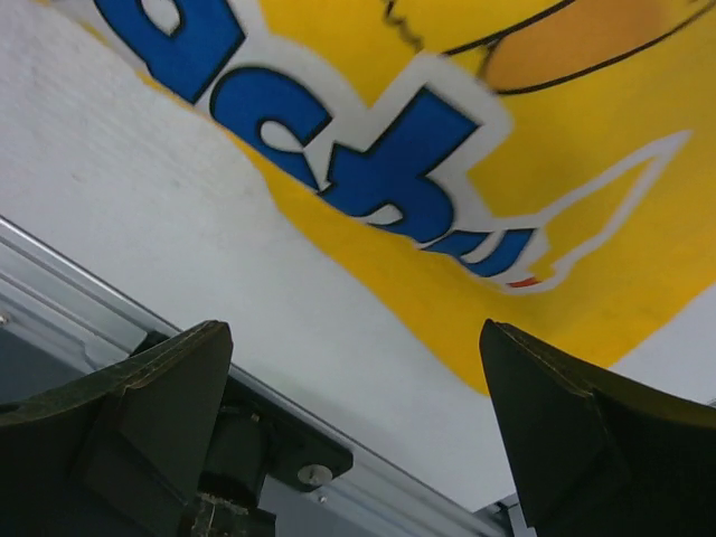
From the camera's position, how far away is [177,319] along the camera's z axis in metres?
0.297

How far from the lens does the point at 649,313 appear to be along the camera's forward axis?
263 millimetres

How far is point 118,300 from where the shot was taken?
0.291 meters

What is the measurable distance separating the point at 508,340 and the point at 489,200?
0.126 m

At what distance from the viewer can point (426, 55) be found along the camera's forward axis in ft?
0.631

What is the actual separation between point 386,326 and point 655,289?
159mm

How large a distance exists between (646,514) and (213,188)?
0.227 m

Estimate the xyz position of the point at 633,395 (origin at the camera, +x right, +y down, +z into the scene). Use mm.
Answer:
(51, 24, 80)

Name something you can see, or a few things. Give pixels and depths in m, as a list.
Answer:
- printed cloth (582,247): 0.241 m

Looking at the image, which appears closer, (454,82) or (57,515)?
(57,515)

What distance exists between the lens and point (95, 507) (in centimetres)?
7.2

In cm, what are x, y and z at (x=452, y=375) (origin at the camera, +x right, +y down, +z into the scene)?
(6.8, 7.6, 30.8)

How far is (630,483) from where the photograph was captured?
6.7 cm

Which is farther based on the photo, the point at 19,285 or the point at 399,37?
the point at 19,285

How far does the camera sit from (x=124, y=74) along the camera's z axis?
0.209 m

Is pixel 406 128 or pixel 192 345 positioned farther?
pixel 406 128

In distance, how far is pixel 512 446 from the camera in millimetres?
118

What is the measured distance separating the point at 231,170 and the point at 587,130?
178 millimetres
